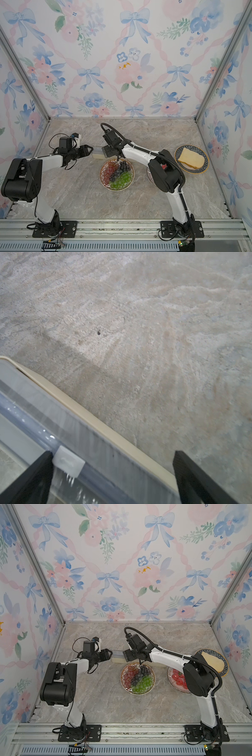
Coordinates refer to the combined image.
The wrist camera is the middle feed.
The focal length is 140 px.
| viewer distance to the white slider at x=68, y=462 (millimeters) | 100 |
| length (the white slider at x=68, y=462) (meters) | 0.021 |
